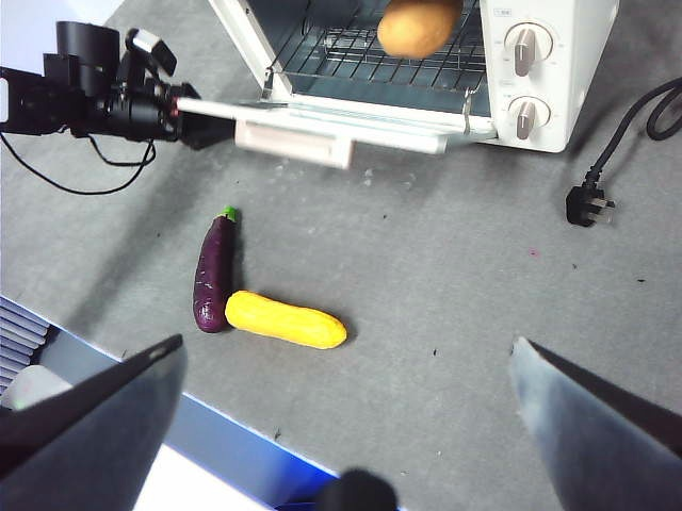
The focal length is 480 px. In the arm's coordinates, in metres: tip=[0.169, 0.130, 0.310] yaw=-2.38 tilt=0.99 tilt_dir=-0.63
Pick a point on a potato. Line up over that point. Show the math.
Potato: at (421, 26)
Spot straight below the gripper: (448, 499)
Gap right in the image ≈ 0.032 m (measured parallel to the ground, though from here the point appears left of the landing spot)
Gap up in the image ≈ 0.310 m
Image right, in the arm's axes = (cos(yaw), sin(yaw)) = (cos(-2.38), sin(-2.38)) = (-0.724, -0.690)
Image up, in the arm's axes = (-sin(yaw), cos(yaw)) = (0.690, -0.724)
Move = gap right × image right + gap up × image up = 0.032 × (-0.724, -0.690) + 0.310 × (0.690, -0.724) = (0.191, -0.247) m
Target = tip + move = (0.169, 0.130) + (0.191, -0.247) = (0.360, -0.117) m
Distance to move = √(0.191² + (-0.247)²) = 0.312 m
Lined up already (within 0.02 m)? 0.312 ≥ 0.02, so no
